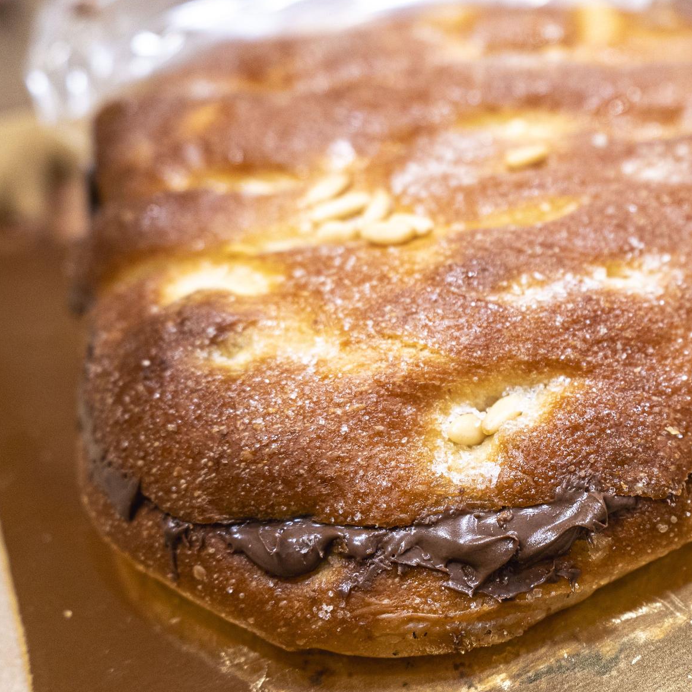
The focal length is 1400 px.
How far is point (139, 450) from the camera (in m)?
0.250
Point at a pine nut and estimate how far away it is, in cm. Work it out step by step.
Position in the image: (396, 229)
Edge pixels: (360, 234), (432, 223)
Size in the image = sqrt((432 - 360)^2 + (234 - 223)^2) = 73 px
True size: about 1.4 cm
Distance from the camera = focal length * true size / size in the image = 1400 * 1.4 / 73 = 26.8 cm
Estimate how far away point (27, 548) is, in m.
0.267
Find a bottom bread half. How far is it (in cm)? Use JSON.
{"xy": [404, 592], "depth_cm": 23.2}
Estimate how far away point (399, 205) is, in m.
0.286
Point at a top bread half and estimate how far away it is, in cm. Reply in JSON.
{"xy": [443, 264], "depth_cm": 26.2}
